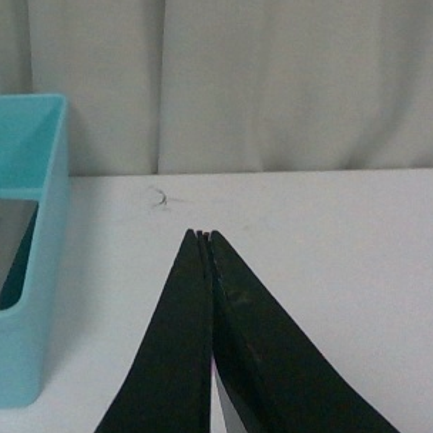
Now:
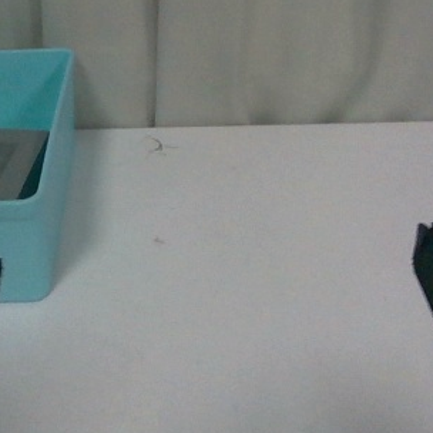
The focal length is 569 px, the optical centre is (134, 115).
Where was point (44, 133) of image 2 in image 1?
[33, 203]
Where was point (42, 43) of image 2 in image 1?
[31, 81]
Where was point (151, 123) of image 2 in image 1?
[154, 170]
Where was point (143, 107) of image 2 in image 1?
[144, 152]
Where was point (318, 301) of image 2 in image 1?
hidden
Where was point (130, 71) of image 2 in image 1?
[131, 115]
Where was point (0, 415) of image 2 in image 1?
out of view
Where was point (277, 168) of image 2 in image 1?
[296, 227]
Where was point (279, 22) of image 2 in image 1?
[299, 62]
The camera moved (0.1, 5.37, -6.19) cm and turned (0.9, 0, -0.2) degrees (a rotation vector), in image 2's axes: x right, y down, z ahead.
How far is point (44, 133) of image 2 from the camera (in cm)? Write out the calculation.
Same point in image 1: (33, 203)
Lens distortion: small
With the camera's turn undone = (33, 203) rotated by (-0.9, 0, 0.2) degrees = (32, 212)
Shift in y = 212 - 133 = 79 px
Pixels from centre = 212 - 115 = 97 px
Depth = (focal length * move down - pixels from centre * move ahead) / shift = (569 * 5.37 - 97 * (-6.19)) / 79 = (3055.53 - (-600.43)) / 79 = 3655.96 / 79 = 46.3 cm
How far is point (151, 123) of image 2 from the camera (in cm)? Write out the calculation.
Same point in image 1: (154, 170)
Lens distortion: small
With the camera's turn undone = (154, 170) rotated by (-0.9, 0, 0.2) degrees = (154, 179)
Shift in y = 179 - 123 = 56 px
Pixels from centre = 179 - 115 = 64 px
Depth = (focal length * move down - pixels from centre * move ahead) / shift = (569 * 5.37 - 64 * (-6.19)) / 56 = (3055.53 - (-396.16)) / 56 = 3451.69 / 56 = 61.6 cm
